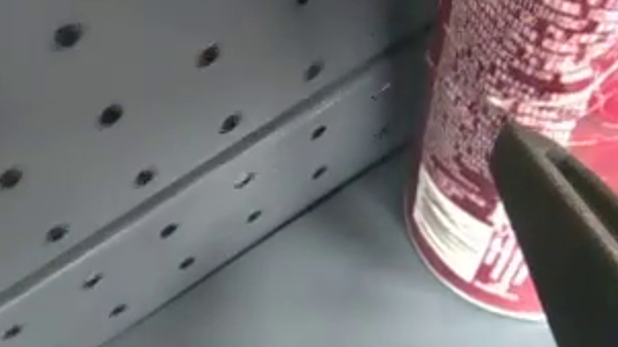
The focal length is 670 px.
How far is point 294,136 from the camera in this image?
18.2cm

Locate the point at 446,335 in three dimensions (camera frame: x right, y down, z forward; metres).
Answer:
(0.037, 0.046, 0.199)

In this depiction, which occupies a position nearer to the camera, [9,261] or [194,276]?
[9,261]

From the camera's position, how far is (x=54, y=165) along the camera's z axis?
0.13 m

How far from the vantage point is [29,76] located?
0.11 metres

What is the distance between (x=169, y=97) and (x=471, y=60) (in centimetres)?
6.1

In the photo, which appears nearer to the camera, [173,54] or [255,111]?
[173,54]

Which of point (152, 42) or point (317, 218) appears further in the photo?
point (317, 218)

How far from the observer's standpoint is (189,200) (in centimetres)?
17.2

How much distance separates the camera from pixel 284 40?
15.2cm

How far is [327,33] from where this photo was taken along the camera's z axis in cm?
16.0

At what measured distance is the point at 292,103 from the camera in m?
0.17

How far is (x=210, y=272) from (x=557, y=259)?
116mm

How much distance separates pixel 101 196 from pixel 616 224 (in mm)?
100

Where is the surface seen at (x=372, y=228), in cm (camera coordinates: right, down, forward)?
(1.9, 1.7, 21.7)

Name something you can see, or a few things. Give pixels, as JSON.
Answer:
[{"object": "back can", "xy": [608, 29]}]

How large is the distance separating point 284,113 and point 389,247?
6.3 centimetres

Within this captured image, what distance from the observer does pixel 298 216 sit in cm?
21.9
